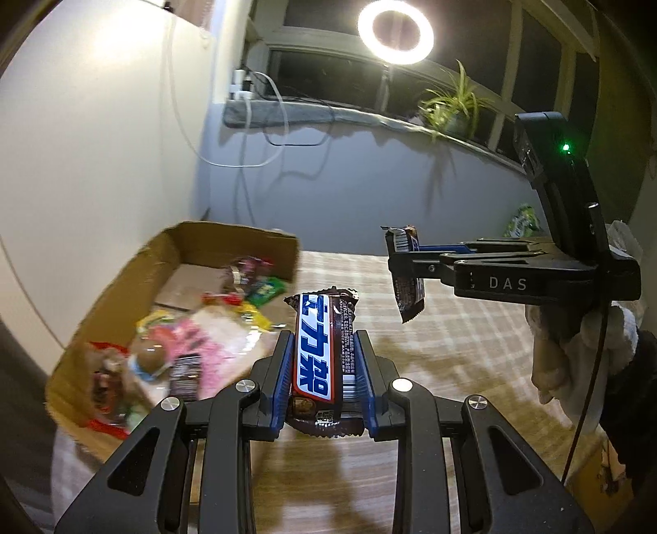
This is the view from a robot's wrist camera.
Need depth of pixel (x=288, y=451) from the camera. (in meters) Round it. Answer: around 0.16 m
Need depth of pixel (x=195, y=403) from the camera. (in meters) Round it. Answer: around 0.07 m
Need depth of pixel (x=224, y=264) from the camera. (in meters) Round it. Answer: around 0.30 m
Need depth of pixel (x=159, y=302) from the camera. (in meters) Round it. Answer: around 0.24 m
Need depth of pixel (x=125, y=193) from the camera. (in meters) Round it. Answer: around 0.27 m
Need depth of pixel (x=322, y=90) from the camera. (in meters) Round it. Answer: around 1.11 m
